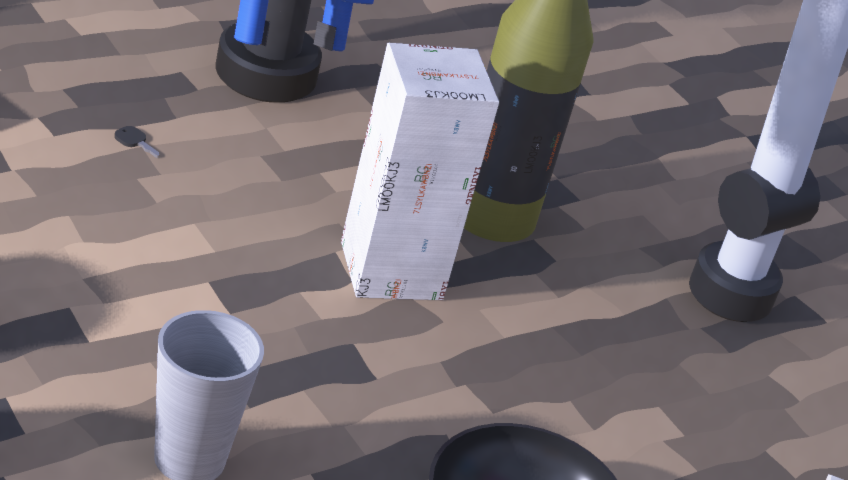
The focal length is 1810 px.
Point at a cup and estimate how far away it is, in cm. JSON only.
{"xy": [198, 401], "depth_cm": 116.4}
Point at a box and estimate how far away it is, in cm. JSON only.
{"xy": [417, 171], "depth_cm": 135.1}
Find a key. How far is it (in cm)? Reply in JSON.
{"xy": [134, 139], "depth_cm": 151.7}
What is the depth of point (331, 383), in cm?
133.2
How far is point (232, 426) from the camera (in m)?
1.196
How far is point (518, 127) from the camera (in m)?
1.450
